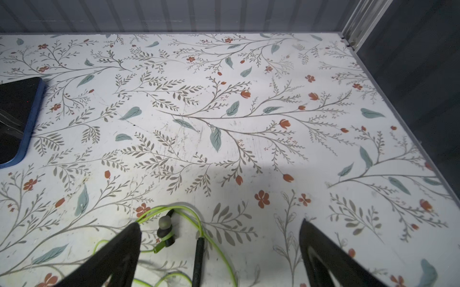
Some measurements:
Ignoring left-right and up-down, how far ahead of the fingers along the approach axis is the grey-tipped earbud @ (163, 223)? Use m. Answer in JSON.
Answer:
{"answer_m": 0.038}
The grey-tipped earbud @ (163, 223), left or right of the fingertips, and how much? Use m. Answer in JSON. Use signs: + is right.
Answer:
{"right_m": -0.055}
